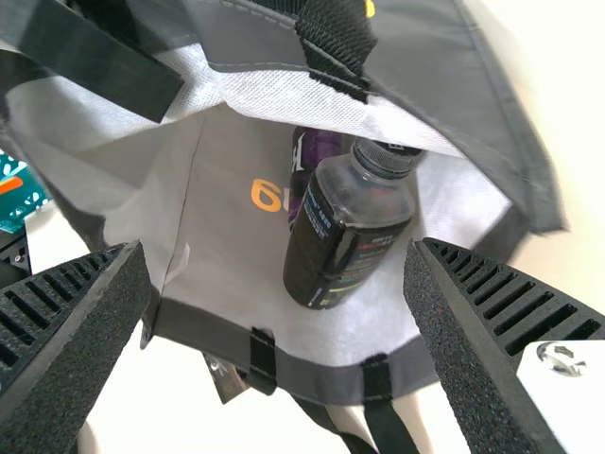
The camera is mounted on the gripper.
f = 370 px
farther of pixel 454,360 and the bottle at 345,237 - the bottle at 345,237
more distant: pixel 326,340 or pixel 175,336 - pixel 326,340
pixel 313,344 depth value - 0.310 m
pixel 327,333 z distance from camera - 0.322 m
